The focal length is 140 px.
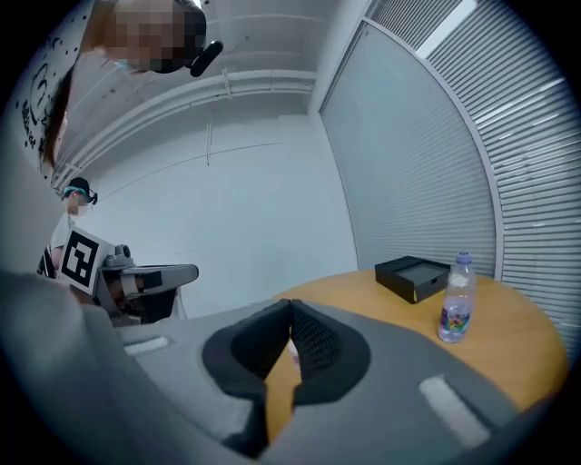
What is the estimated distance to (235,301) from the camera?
1336 millimetres

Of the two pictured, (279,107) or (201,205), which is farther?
(279,107)

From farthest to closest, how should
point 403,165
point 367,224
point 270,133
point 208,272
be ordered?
1. point 270,133
2. point 208,272
3. point 367,224
4. point 403,165

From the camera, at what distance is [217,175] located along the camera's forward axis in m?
1.39

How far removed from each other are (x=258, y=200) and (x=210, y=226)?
23.61 inches

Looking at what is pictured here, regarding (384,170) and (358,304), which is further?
(384,170)

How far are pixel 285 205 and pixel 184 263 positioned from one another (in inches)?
51.79

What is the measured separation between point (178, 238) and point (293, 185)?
145.2 centimetres

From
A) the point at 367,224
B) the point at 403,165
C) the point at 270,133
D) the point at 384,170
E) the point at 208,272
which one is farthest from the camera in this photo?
the point at 270,133

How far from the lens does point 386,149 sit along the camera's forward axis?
706mm

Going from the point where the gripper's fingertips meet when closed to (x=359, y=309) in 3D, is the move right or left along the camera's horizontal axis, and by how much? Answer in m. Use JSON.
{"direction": "right", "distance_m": 0.244}

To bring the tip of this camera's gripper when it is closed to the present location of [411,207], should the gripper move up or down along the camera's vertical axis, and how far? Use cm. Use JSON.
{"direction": "up", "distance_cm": 19.6}

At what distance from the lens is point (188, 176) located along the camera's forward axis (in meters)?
1.34

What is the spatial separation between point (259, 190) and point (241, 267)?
85.6cm

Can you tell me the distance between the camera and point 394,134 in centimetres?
61.1

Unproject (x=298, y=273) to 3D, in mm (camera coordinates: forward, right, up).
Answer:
(1439, 66, -453)

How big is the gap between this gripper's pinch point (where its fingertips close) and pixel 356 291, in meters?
0.58

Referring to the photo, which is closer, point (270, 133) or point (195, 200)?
point (195, 200)

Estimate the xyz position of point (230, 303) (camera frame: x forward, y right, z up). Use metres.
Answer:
(1.325, -0.680, -0.789)

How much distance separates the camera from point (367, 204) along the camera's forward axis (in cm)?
102.4

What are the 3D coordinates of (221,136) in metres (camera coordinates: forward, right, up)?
(1.427, -0.910, 1.223)

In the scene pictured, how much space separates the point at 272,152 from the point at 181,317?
2.24 m

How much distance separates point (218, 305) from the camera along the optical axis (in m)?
1.30

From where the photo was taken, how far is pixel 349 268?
4.525 feet

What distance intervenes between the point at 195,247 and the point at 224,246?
34.6 centimetres

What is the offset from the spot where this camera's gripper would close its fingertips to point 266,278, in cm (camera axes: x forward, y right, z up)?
(128.9, -26.5, -44.0)

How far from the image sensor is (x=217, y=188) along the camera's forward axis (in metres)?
1.38
